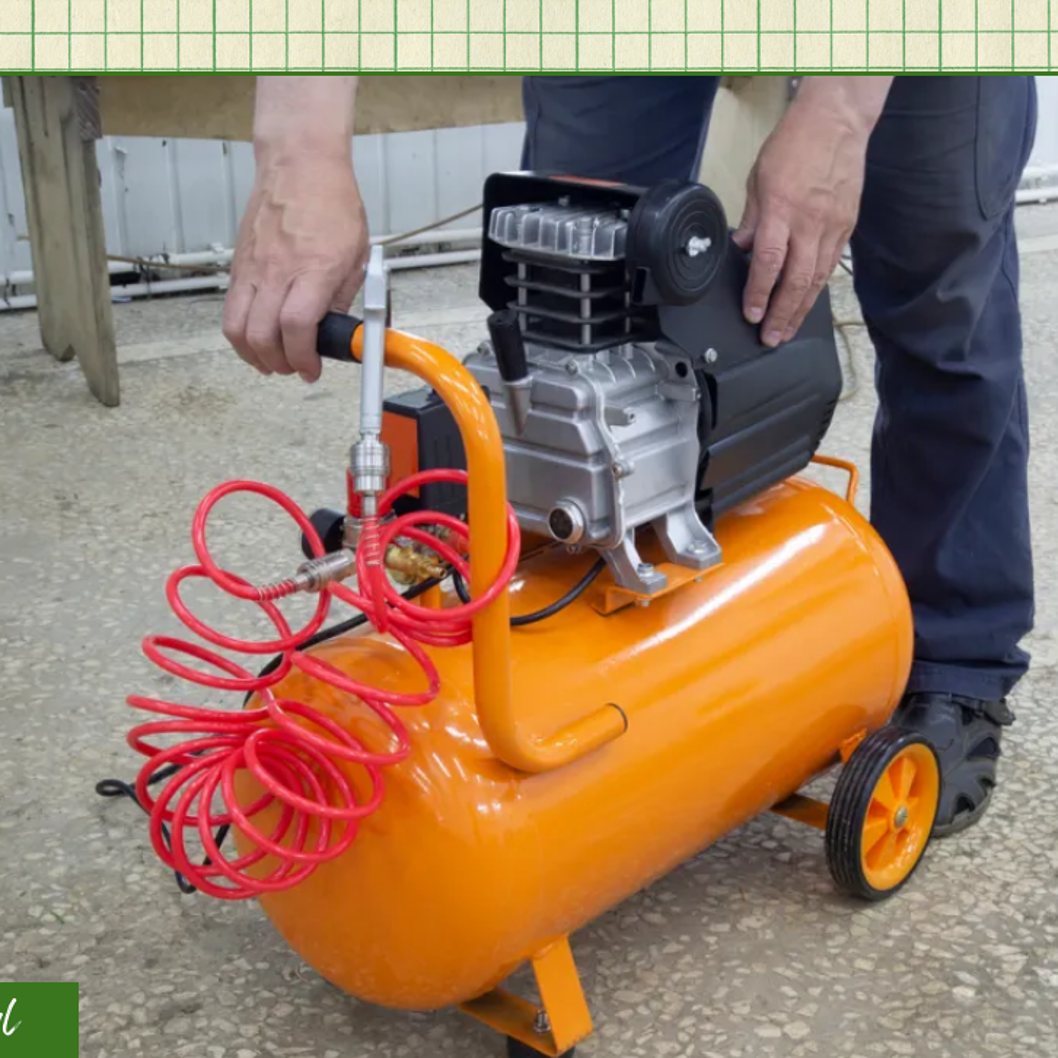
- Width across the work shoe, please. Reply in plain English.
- Around 10 cm across.
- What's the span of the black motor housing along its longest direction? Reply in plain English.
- 35 cm end to end.
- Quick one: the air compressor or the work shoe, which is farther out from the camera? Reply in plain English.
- Farther: the work shoe
